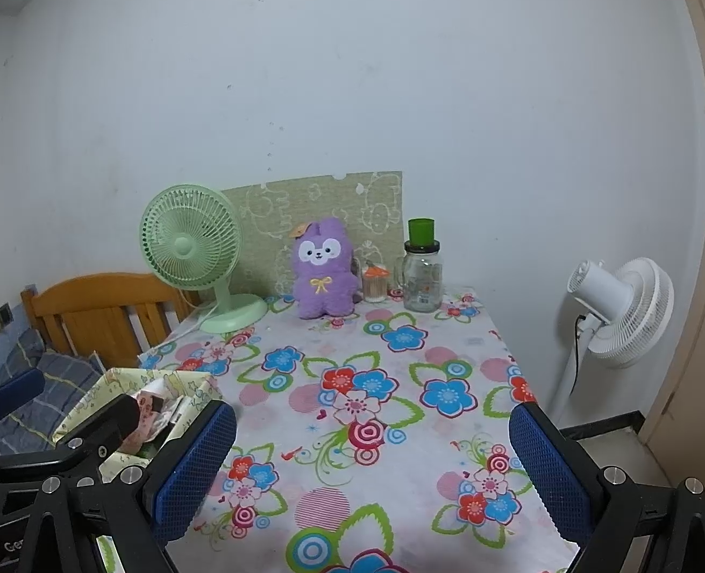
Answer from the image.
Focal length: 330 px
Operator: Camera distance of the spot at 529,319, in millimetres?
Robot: 811 millimetres
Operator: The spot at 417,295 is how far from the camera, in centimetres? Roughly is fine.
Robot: 66 centimetres
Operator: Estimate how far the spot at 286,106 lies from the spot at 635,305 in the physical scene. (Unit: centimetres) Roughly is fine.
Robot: 90 centimetres
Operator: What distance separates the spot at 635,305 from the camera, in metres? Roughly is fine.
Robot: 0.54 metres
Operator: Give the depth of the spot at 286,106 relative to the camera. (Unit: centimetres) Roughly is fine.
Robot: 66 centimetres
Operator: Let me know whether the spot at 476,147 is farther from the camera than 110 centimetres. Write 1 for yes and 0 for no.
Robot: 0
